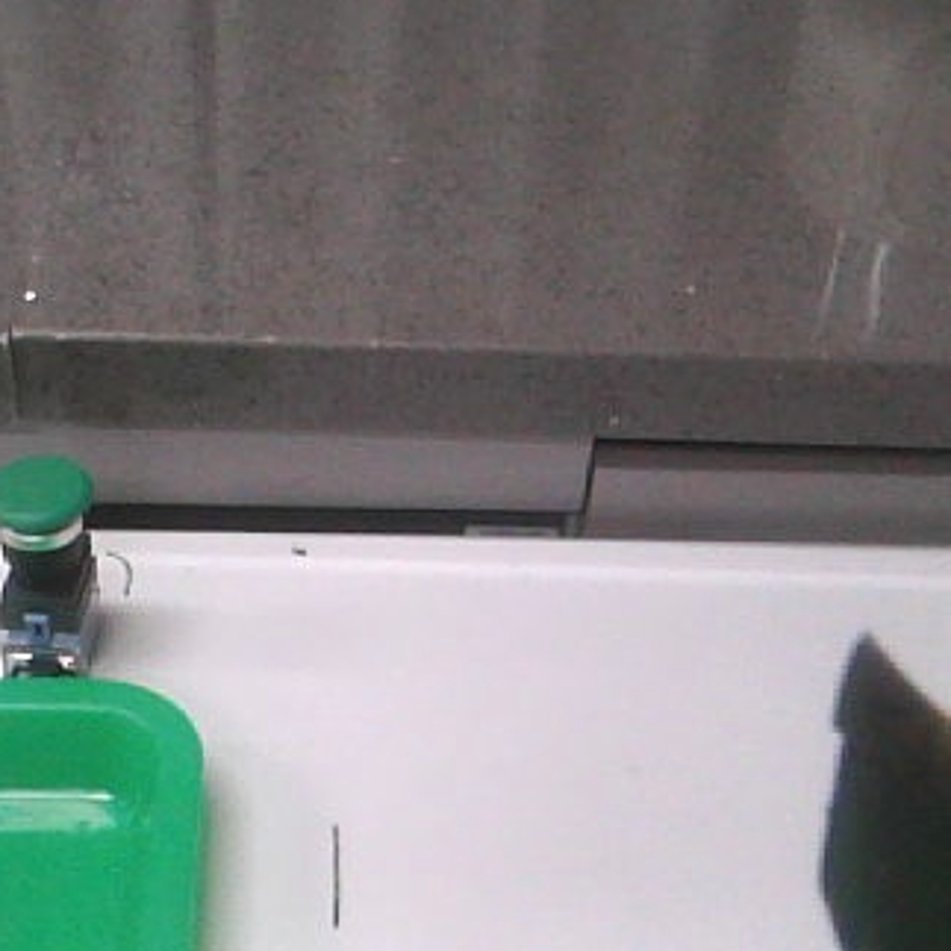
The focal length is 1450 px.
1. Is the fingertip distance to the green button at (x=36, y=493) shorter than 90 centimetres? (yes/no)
yes
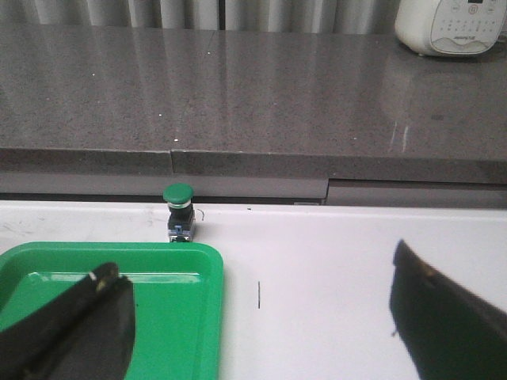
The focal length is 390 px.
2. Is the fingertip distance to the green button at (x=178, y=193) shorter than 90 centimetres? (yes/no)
yes
